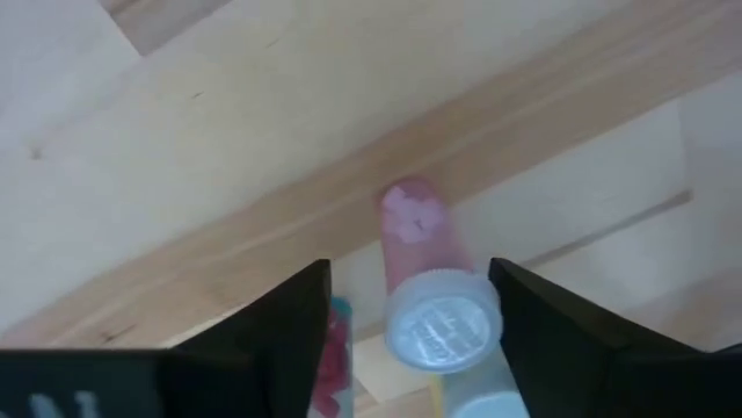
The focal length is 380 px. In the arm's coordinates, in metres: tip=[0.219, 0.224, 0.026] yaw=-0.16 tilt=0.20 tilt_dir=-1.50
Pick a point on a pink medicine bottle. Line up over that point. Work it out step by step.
Pink medicine bottle: pixel (431, 304)
Where the gripper would land: (408, 275)
Error right in the picture ≈ 0.000 m
Error up in the picture ≈ 0.017 m (measured parallel to the ground, though from here the point appears below the landing spot)
Picture right, in the arm's axes = (cos(yaw), sin(yaw)) = (cos(-0.16), sin(-0.16)) = (0.987, -0.159)
Picture up, in the arm's axes = (-sin(yaw), cos(yaw)) = (0.159, 0.987)
Move = error right * picture right + error up * picture up = 0.000 * (0.987, -0.159) + 0.017 * (0.159, 0.987) = (0.003, 0.017) m
Goal = tip + move = (0.219, 0.224) + (0.003, 0.017) = (0.222, 0.241) m
Distance to move = sqrt(0.003^2 + 0.017^2) = 0.017 m
Lined up already (within 0.02 m)? 0.017 < 0.02, so yes
